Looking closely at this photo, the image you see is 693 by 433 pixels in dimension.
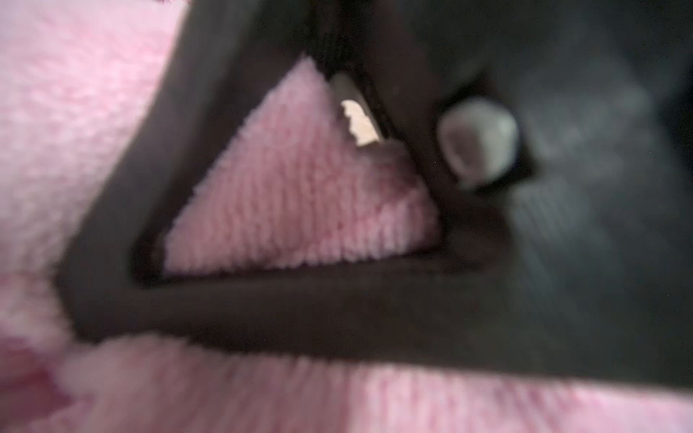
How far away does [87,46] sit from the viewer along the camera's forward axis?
0.177ft

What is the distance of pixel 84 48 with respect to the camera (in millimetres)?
54

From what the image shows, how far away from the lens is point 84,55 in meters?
0.054

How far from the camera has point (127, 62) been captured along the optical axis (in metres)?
0.057

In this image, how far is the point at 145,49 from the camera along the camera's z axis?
0.193ft

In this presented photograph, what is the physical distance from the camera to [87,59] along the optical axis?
5.4cm

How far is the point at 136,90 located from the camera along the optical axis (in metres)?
0.057
